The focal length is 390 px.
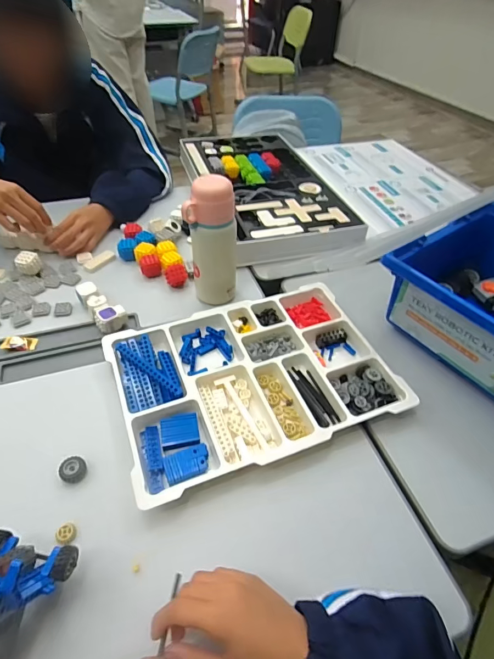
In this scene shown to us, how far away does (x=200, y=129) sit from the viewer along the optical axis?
8.690 ft

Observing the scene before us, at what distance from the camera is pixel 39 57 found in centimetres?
83.2

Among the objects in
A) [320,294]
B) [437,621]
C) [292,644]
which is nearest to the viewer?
[292,644]

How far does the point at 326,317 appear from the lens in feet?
2.135

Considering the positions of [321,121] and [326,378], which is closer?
[326,378]

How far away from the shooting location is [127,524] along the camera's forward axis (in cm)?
43.0

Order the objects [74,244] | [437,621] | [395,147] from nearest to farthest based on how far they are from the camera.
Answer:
[437,621] < [74,244] < [395,147]

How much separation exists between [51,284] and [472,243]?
2.540 feet

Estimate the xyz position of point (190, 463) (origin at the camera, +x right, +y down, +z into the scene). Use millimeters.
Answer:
(-69, 162, 473)

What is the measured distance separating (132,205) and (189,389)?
514mm

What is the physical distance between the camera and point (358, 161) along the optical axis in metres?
1.102

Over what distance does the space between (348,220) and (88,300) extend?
0.527 metres

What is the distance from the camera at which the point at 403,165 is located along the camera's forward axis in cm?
109.3

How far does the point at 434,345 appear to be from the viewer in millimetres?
588

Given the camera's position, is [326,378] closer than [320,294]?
Yes

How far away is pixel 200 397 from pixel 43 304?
339mm

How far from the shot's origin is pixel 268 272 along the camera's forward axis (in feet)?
2.430

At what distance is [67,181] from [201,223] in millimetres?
590

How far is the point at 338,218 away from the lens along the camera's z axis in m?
0.804

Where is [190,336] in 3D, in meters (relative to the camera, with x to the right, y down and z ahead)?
(-0.089, 0.011, 0.612)

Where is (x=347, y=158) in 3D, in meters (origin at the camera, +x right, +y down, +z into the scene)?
(0.287, -0.487, 1.115)

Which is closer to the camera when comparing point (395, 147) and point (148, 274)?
point (148, 274)

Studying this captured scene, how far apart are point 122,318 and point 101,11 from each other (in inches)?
70.41
